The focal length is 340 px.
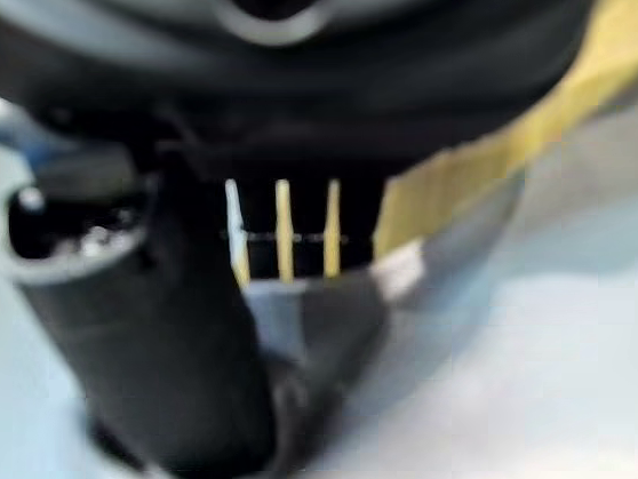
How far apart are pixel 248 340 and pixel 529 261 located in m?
0.078

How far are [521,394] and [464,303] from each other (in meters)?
0.030

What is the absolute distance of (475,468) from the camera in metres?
0.084

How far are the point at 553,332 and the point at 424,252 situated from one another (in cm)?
5.1

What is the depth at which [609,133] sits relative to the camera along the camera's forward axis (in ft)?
0.300

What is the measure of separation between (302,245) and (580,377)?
0.101 meters

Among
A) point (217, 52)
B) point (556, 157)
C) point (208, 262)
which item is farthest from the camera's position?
point (556, 157)

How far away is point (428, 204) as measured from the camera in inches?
5.65

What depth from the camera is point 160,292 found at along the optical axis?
6.1 centimetres

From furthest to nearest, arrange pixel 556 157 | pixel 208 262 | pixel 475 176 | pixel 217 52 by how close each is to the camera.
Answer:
pixel 475 176 > pixel 556 157 > pixel 208 262 > pixel 217 52

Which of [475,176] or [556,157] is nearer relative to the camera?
[556,157]

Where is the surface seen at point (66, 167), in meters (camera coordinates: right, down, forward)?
(-0.045, -0.013, 0.060)

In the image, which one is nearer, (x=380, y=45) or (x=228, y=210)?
(x=380, y=45)

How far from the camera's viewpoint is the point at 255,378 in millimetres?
90

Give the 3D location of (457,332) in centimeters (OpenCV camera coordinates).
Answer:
(4.1, 2.8, 10.5)

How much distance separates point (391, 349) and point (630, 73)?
0.330 feet

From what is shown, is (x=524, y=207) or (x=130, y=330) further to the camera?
(x=524, y=207)

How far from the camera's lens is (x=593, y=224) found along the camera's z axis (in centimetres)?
8.6

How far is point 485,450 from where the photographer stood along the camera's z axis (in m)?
0.084

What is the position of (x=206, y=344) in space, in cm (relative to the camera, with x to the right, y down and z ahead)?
(-2.4, 2.3, 7.3)

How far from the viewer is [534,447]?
0.078m

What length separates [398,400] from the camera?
10.5 cm

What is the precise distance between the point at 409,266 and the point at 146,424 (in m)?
0.097
